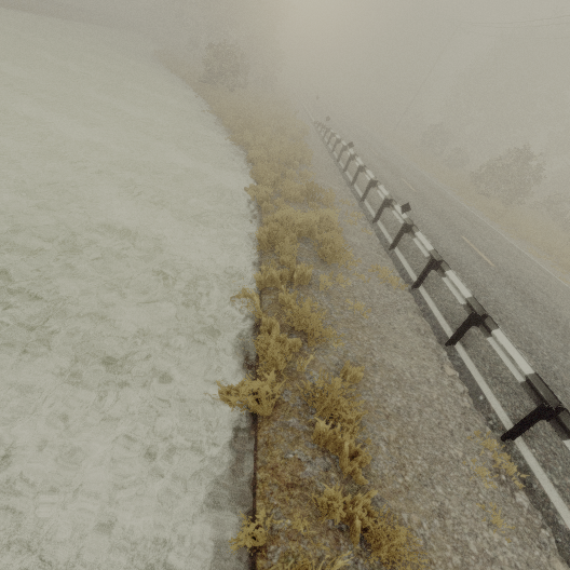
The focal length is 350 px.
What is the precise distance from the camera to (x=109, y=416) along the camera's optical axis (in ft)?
13.0

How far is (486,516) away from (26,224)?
29.1 ft

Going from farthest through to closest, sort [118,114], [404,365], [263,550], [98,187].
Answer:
1. [118,114]
2. [98,187]
3. [404,365]
4. [263,550]

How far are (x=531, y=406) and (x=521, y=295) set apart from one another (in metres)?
5.18

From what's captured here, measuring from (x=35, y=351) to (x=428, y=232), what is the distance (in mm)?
11816

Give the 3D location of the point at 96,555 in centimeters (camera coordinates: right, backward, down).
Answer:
(-170, -287, 244)

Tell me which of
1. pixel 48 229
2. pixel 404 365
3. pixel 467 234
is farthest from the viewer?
pixel 467 234

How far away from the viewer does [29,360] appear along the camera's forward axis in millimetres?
4246

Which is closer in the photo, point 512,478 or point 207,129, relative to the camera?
point 512,478

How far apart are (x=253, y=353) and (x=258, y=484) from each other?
2.02 meters

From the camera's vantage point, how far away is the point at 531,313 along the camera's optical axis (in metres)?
9.17

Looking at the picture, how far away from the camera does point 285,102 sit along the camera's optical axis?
109ft

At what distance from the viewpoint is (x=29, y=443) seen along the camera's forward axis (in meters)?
3.44

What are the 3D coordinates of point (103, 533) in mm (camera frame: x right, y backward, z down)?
(-1718, -3015, 2347)

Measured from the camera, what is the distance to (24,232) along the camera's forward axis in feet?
21.0

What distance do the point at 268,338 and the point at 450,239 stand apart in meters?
9.91

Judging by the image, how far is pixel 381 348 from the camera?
20.3 ft

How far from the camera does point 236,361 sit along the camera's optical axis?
17.1 feet

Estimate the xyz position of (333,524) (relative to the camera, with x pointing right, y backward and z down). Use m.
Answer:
(0.47, -3.36, 2.40)

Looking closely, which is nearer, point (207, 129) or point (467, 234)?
point (467, 234)

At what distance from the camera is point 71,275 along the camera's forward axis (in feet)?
19.1

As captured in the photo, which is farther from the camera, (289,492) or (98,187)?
(98,187)
